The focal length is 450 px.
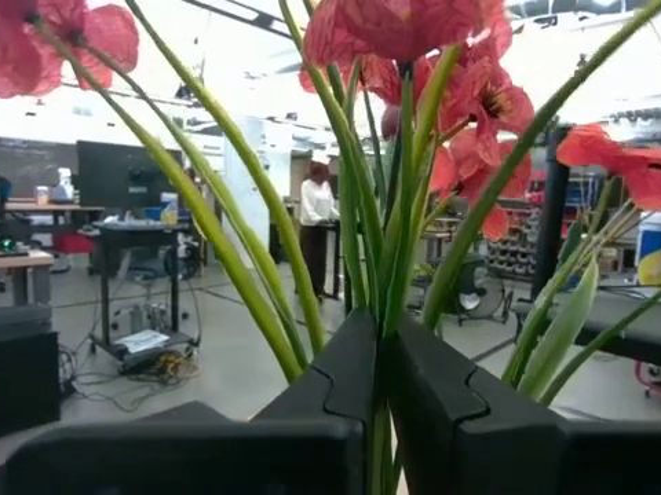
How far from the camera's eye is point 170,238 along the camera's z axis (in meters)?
3.179

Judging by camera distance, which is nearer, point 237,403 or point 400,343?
point 400,343

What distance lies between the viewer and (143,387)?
276.4cm

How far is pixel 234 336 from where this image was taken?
3737 millimetres

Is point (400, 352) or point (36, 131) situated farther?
point (36, 131)

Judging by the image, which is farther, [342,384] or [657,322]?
[657,322]

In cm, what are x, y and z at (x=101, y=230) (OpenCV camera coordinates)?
(-150.8, -11.3, 296.0)

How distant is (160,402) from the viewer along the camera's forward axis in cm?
260.7

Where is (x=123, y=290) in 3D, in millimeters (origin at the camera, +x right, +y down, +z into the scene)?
(-1757, 369, 3811)

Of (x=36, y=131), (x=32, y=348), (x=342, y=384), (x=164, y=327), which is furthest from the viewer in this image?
(x=36, y=131)

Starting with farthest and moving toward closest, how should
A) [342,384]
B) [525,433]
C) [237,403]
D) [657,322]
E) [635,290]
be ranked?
[237,403] → [635,290] → [657,322] → [342,384] → [525,433]

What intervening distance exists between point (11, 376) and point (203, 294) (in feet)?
8.725

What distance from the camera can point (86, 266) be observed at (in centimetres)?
524.0

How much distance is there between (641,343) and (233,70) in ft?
16.506

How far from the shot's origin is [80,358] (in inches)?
121.84

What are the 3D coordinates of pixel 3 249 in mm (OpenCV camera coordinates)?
(-1820, 12, 2501)

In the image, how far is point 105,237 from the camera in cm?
301.1

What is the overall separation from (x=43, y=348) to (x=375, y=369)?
2.650 m

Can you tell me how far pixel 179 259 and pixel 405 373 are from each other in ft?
11.294

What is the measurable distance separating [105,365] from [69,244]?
7.045 feet

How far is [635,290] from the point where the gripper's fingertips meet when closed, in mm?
1252

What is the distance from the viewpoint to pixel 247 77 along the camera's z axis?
5082 mm

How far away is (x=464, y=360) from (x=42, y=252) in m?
2.983

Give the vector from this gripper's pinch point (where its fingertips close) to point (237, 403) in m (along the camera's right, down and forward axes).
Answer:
(-0.562, 0.909, 2.540)

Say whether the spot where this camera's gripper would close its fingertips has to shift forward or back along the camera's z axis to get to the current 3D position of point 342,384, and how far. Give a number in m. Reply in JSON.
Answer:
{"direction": "back", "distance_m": 0.042}

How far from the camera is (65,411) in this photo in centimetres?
241.8

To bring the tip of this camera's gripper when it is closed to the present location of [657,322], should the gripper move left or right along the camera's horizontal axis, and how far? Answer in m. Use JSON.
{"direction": "right", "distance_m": 0.638}
